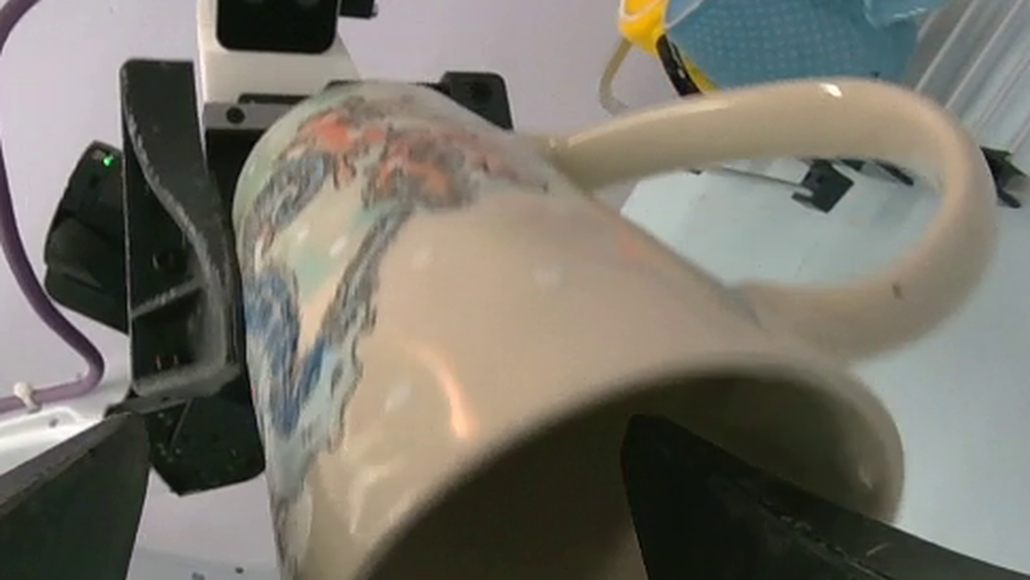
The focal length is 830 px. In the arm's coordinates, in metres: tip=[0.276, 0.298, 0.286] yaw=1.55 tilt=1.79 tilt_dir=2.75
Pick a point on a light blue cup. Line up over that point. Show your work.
Light blue cup: pixel (761, 9)
Going straight down, the gripper lands at: (498, 485)
Error right in the image ≈ 0.128 m
Error up in the image ≈ 0.291 m
Image right, in the arm's axes = (cos(yaw), sin(yaw)) = (cos(1.55), sin(1.55)) = (0.021, 1.000)
Image up, in the arm's axes = (-sin(yaw), cos(yaw)) = (-1.000, 0.021)
Move = error right × image right + error up × image up = 0.128 × (0.021, 1.000) + 0.291 × (-1.000, 0.021) = (-0.288, 0.134) m
New position = tip + move = (0.276, 0.298) + (-0.288, 0.134) = (-0.012, 0.432) m
Length of the move = √((-0.288)² + 0.134²) = 0.318 m
Already lined up (within 0.02 m)? 0.318 ≥ 0.02, so no
